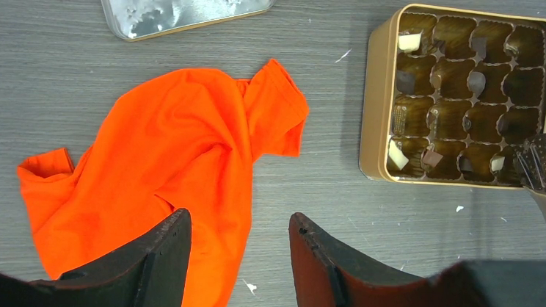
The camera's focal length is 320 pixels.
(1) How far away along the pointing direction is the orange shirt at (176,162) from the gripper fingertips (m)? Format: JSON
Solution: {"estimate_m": 0.150}
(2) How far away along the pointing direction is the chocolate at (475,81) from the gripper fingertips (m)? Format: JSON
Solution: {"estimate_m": 0.225}
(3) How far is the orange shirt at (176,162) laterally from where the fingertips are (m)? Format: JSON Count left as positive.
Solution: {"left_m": 0.070}
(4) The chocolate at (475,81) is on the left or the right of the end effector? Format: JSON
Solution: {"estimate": "right"}
